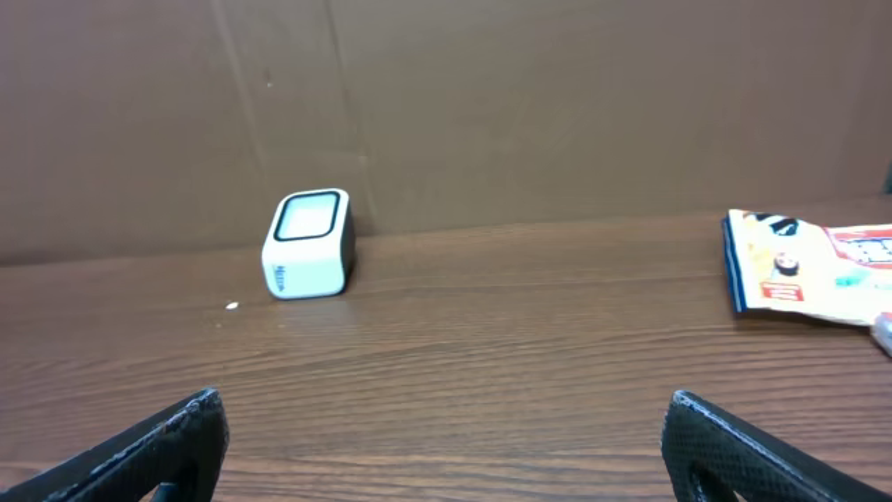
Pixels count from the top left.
**Question:** remaining fingertip advance to the packet near x=810, y=269 (inches)? Answer in a sentence.
**Answer:** The packet near x=810, y=269 lies ahead of the gripper tips, along the gripper axis, by 10.3 in.

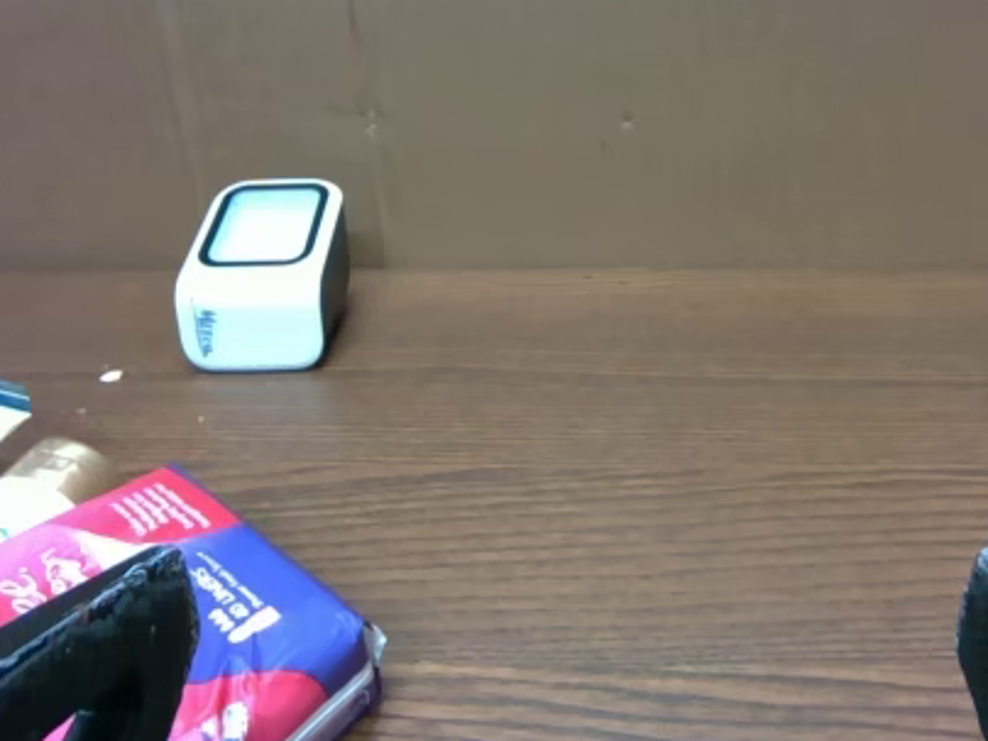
**Question:** remaining fingertip advance to the white barcode scanner near x=267, y=267 (inches)? Answer in a sentence.
**Answer:** The white barcode scanner near x=267, y=267 lies ahead of the gripper tips, along the gripper axis, by 15.2 in.

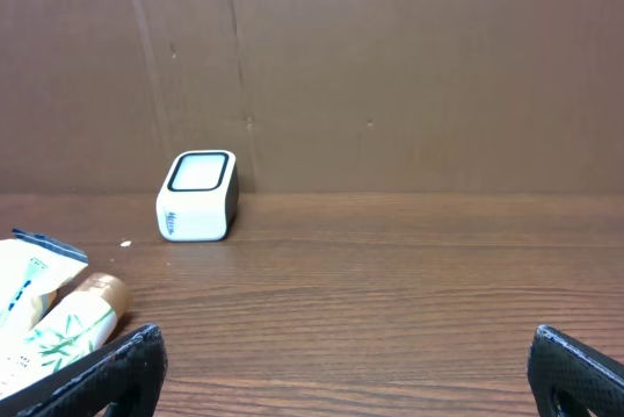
**Question:** remaining fingertip advance to the white barcode scanner near x=200, y=192 (inches)? Answer in a sentence.
**Answer:** The white barcode scanner near x=200, y=192 lies ahead of the gripper tips, along the gripper axis, by 15.1 in.

